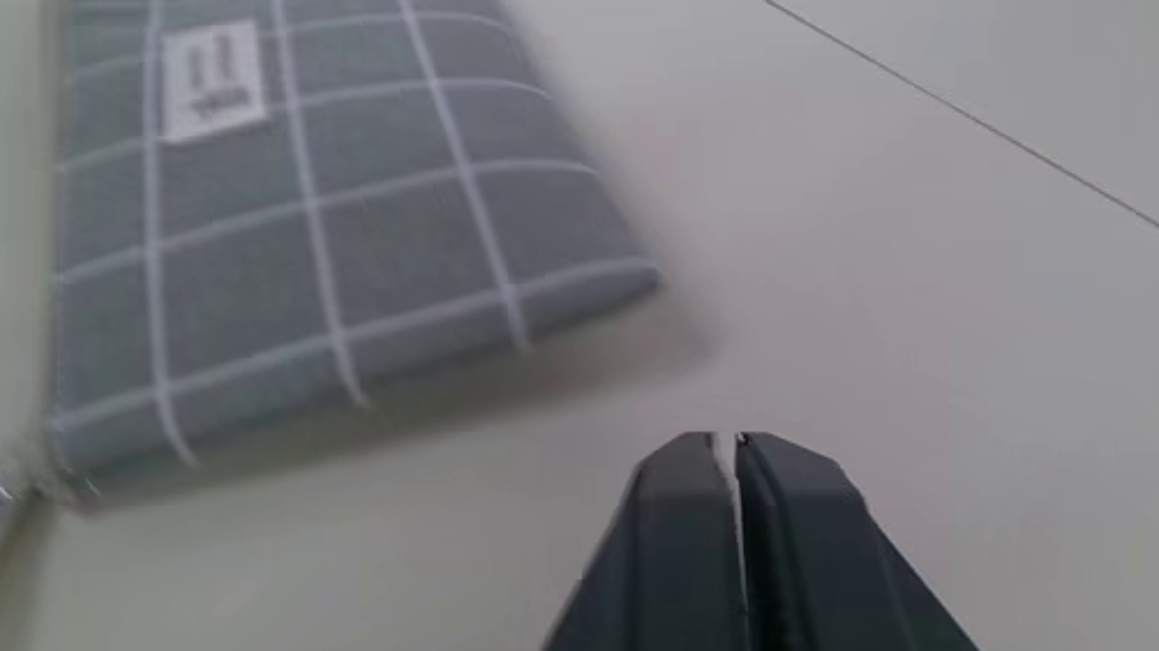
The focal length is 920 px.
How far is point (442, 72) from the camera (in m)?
0.246
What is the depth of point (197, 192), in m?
0.212
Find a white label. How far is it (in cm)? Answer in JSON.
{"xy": [211, 65], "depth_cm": 24.5}
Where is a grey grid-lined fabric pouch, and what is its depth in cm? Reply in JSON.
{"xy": [412, 220], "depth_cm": 20.6}
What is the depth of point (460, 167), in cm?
21.8
